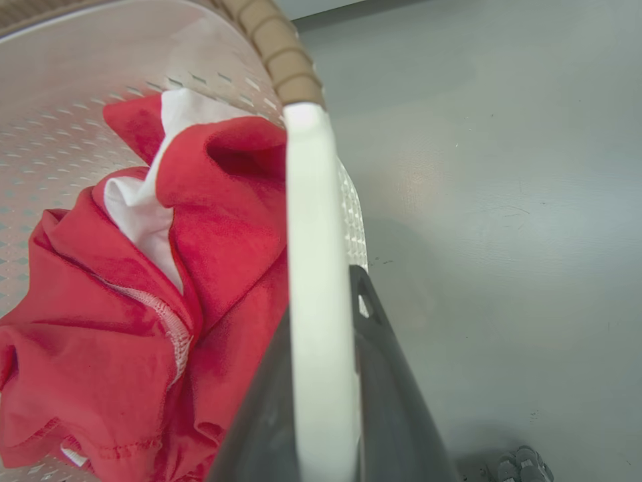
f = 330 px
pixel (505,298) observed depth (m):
0.307
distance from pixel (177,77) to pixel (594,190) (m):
0.349
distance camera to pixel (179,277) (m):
0.169
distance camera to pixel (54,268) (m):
0.176
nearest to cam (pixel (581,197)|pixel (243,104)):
pixel (243,104)
